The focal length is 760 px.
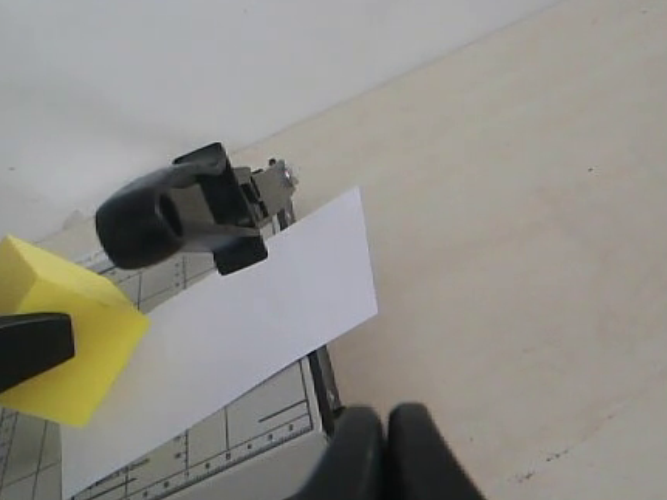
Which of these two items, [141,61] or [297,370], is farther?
[141,61]

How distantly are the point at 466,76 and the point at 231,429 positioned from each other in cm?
34.6

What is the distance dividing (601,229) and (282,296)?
0.564ft

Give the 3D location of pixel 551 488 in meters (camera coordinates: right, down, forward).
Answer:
(0.087, 0.095, 0.300)

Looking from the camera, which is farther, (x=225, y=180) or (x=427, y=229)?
(x=427, y=229)

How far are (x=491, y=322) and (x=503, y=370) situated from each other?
0.108 feet

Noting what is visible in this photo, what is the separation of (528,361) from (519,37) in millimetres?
325

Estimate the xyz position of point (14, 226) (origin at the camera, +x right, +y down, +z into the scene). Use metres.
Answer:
(-0.261, -0.019, 0.654)

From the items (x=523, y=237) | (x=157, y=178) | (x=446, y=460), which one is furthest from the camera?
(x=523, y=237)

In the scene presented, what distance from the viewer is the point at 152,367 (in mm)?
405

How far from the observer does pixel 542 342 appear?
355 mm

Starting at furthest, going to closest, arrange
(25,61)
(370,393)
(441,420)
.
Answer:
(25,61) > (370,393) > (441,420)

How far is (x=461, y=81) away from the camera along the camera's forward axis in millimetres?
574

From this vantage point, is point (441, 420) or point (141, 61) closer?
point (441, 420)

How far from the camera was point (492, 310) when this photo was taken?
1.262 ft

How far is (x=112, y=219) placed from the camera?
0.623 ft

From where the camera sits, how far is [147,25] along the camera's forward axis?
1.877 ft

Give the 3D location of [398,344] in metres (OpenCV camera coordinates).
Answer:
(0.034, 0.049, 0.395)

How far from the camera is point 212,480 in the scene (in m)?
0.330

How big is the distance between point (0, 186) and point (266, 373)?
0.369m

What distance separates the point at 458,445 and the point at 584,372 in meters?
0.065

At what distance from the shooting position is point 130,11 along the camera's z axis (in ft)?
1.852

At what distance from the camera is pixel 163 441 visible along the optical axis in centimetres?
35.9
